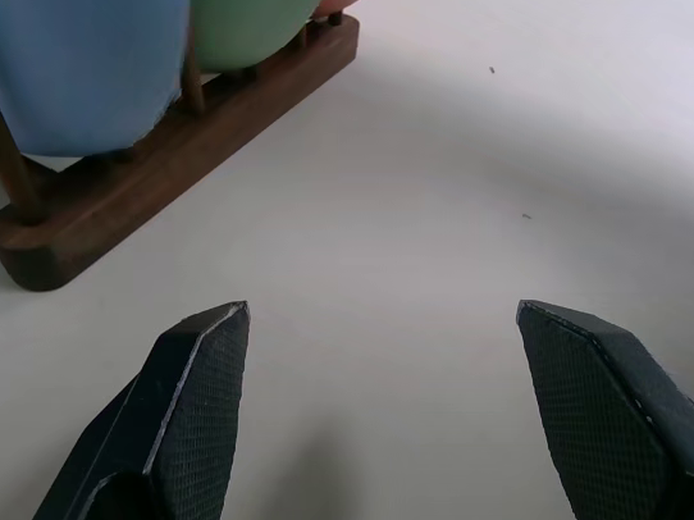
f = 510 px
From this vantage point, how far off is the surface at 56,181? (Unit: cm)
16.5

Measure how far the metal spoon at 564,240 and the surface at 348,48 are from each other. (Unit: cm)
Not found.

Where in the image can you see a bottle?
No bottle visible.

